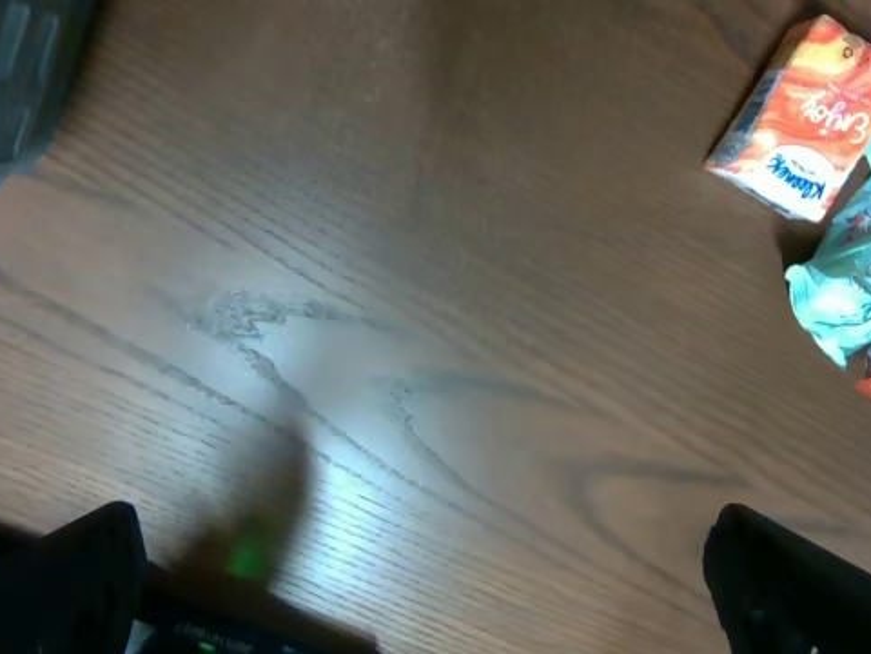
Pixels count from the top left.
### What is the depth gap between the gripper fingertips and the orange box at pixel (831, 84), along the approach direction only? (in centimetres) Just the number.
20.2

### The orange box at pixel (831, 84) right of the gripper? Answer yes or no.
Yes.

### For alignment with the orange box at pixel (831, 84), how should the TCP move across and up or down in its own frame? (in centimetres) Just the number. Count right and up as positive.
[17.7, 5.5]

